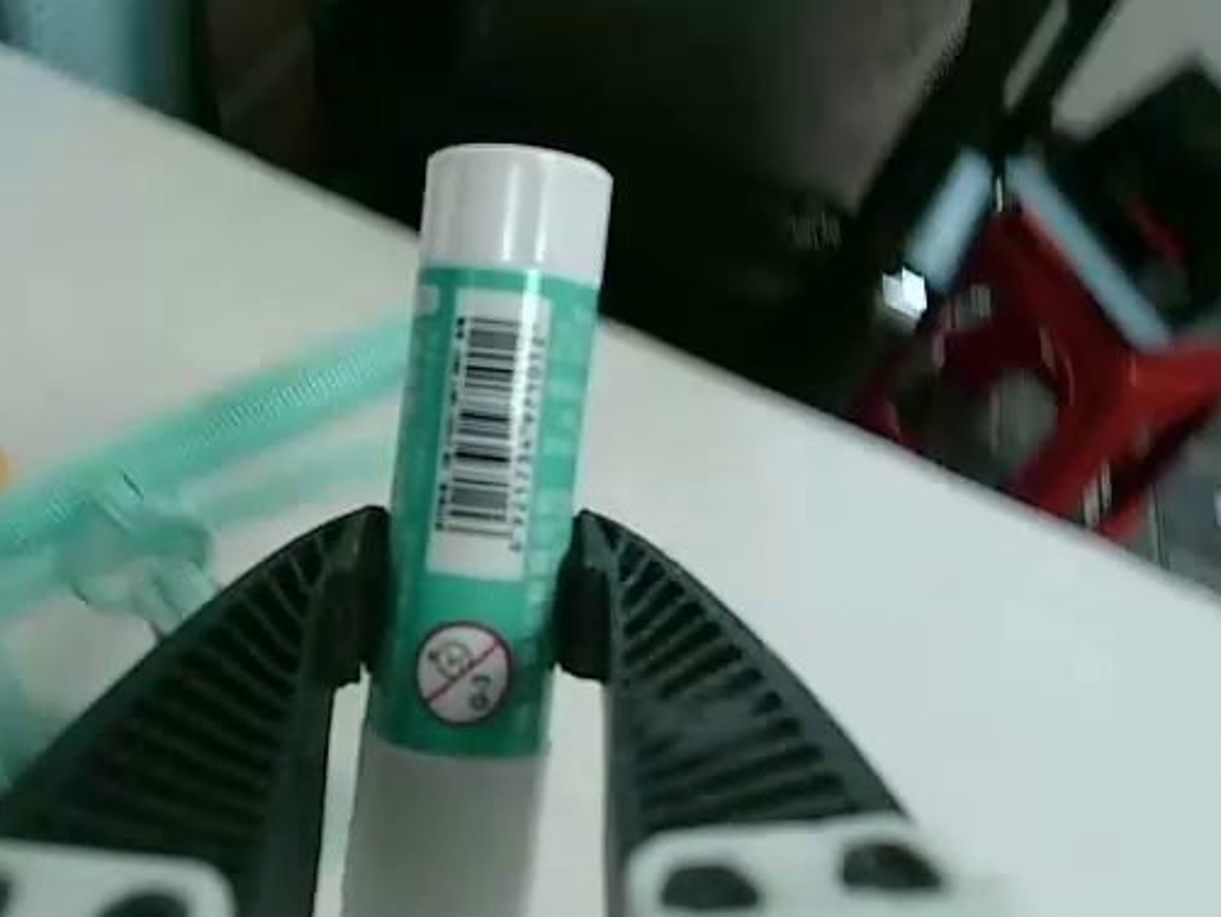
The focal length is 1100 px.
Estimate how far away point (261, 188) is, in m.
0.529
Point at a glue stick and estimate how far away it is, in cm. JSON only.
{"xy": [453, 750], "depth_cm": 12.8}
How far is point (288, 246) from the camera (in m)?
0.510
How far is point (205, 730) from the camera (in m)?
0.096
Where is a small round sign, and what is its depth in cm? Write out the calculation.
Position in the image: (463, 660)
Endpoints: (464, 623), (464, 723)
Span in pixels = 723 − 623 = 100 px
True span ≈ 1.1 cm
Depth = focal length × true span / span in pixels = 1100 × 1.1 / 100 = 12.1 cm
